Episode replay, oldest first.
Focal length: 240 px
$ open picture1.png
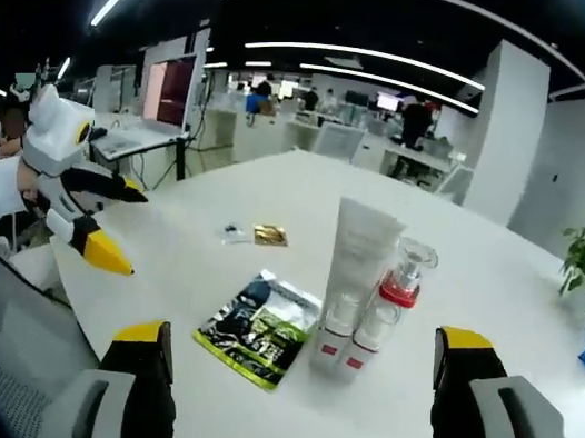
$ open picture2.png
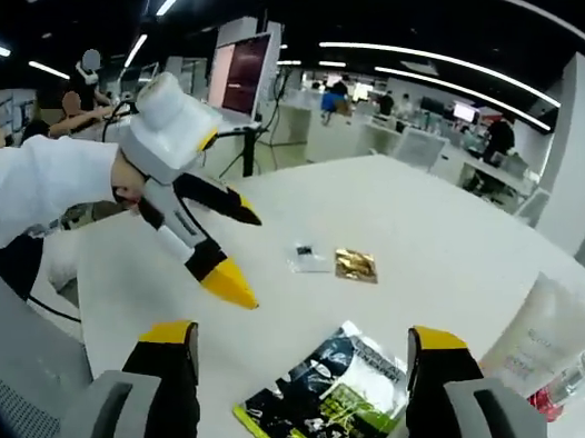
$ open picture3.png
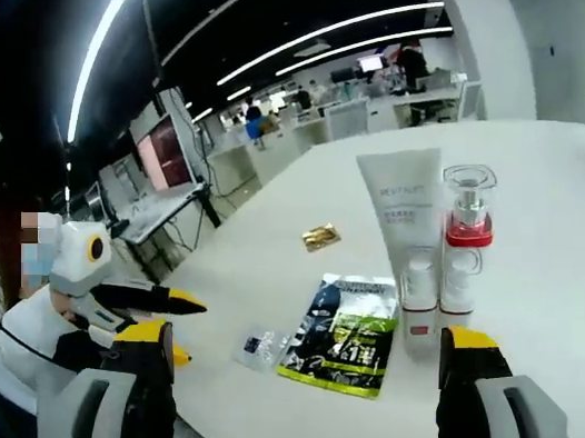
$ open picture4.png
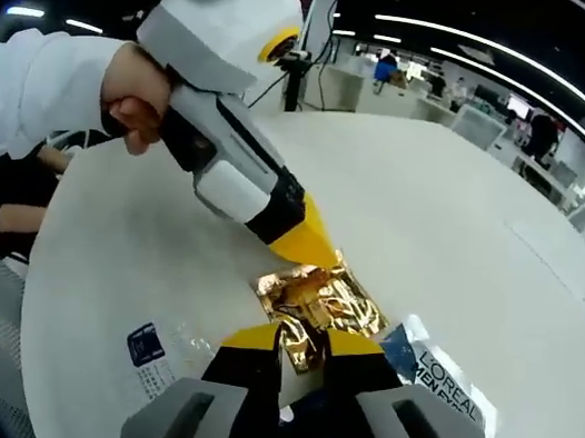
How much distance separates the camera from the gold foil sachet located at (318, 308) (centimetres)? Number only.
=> 13.5
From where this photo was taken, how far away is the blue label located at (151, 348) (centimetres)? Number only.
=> 9.8
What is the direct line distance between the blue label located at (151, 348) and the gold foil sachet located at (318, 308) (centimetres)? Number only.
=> 10.2
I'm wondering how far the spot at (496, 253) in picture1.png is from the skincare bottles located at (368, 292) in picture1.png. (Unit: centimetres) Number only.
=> 70.3
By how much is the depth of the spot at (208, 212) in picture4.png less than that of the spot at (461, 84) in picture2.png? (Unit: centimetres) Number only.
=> 305.9
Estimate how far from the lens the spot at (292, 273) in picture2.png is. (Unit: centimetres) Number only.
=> 31.6
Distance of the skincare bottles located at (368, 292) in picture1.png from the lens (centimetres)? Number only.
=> 19.7
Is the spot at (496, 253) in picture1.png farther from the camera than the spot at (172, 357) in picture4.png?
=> yes
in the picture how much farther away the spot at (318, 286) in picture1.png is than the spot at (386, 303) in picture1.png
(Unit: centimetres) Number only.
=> 18.2
